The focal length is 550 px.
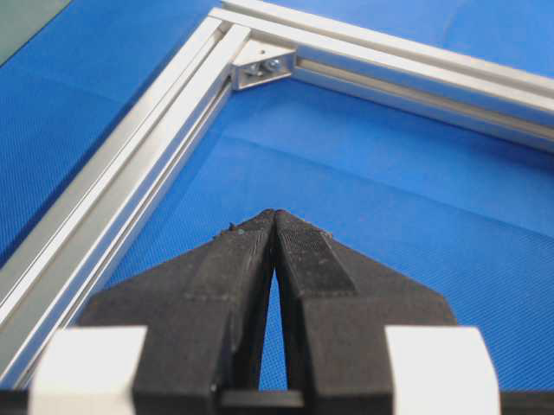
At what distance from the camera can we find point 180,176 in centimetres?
27.9

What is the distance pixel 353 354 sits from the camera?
0.219ft

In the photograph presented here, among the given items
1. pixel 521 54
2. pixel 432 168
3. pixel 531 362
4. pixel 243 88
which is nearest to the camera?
pixel 531 362

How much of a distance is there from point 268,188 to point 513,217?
122mm

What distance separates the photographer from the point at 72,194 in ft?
0.790

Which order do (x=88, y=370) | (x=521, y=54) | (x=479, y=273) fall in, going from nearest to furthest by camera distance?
(x=88, y=370) < (x=479, y=273) < (x=521, y=54)

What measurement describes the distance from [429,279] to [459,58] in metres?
0.124

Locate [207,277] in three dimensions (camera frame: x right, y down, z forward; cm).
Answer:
(-1.0, 1.2, 8.9)

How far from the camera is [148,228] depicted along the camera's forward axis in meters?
0.258

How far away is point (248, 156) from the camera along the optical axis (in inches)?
11.41

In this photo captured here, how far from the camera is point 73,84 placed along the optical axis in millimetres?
319

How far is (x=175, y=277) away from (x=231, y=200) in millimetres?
182

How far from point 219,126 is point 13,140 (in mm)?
109

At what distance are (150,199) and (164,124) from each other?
0.040 meters

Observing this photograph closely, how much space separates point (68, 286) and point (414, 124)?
0.201 metres

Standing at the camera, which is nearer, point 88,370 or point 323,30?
point 88,370

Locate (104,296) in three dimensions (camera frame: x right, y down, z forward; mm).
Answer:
(-23, 13, 78)

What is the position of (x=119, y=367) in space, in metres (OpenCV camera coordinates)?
(-0.017, 0.019, 0.065)

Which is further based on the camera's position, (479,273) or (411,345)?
(479,273)

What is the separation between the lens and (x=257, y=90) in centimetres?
32.3

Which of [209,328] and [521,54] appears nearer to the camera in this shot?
[209,328]

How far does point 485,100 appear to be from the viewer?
0.283m

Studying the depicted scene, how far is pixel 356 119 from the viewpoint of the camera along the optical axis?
1.017 ft
